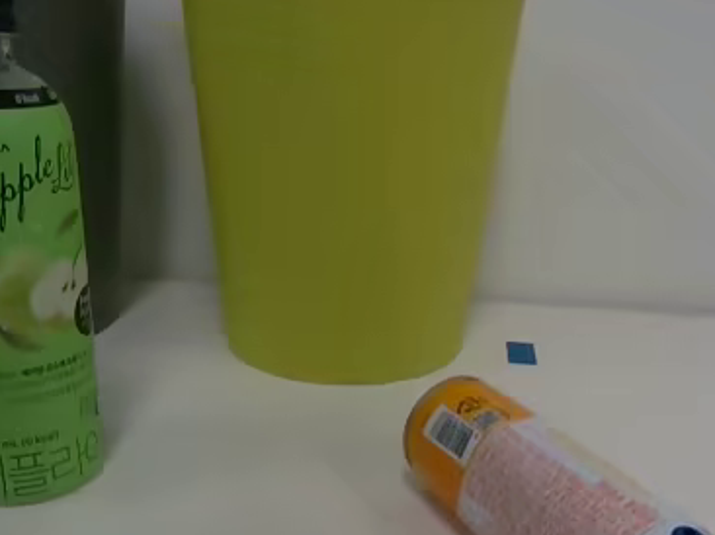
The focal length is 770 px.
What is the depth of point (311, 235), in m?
0.412
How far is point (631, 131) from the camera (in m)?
0.563
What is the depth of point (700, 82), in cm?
54.9
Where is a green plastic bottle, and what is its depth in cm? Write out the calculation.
Position in the image: (20, 336)
Opposite edges: (24, 71), (24, 502)
Apparent span = 502 - 71 = 431 px
Physical span: about 17.2 cm
Distance = focal length * physical span / apparent span = 770 * 17.2 / 431 = 30.7 cm
